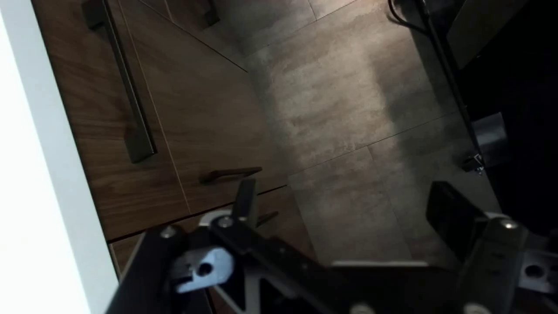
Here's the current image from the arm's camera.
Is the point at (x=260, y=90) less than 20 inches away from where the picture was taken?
No.

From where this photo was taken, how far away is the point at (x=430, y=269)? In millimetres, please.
96

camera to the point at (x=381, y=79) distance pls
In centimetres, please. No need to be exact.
102

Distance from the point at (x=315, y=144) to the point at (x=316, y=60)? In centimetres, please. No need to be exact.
28

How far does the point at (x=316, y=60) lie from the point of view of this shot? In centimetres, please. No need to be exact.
107

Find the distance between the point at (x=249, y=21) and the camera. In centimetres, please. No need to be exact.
114

